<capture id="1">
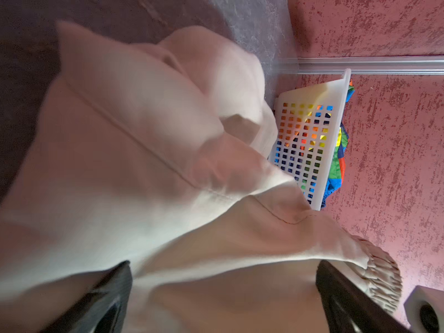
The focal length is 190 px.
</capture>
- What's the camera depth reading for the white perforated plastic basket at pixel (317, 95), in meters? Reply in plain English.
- 0.284 meters.
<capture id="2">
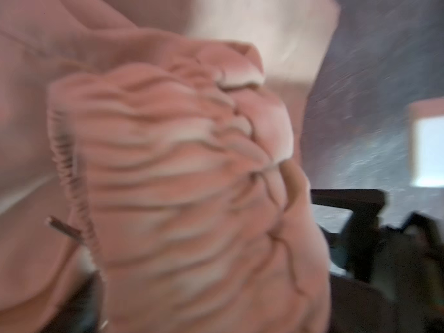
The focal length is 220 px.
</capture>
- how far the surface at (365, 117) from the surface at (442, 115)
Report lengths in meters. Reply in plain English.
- About 0.153 meters.
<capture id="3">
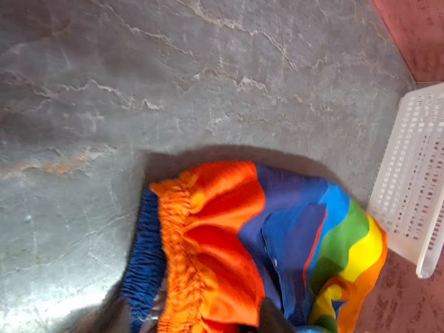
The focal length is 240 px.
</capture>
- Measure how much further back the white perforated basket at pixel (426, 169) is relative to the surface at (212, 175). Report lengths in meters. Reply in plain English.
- That's about 0.267 meters.
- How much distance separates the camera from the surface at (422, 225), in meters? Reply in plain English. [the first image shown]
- 0.489 meters from the camera.
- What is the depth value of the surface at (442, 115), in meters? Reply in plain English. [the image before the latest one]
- I'd estimate 0.094 meters.
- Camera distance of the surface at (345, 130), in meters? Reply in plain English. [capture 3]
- About 0.387 meters from the camera.
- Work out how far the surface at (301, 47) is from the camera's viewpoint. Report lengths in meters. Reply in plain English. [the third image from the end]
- Its depth is about 0.483 meters.
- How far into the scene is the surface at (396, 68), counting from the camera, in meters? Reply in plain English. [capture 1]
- Looks like 0.464 meters.
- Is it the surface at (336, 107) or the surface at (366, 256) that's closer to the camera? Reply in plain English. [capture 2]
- The closer one is the surface at (366, 256).
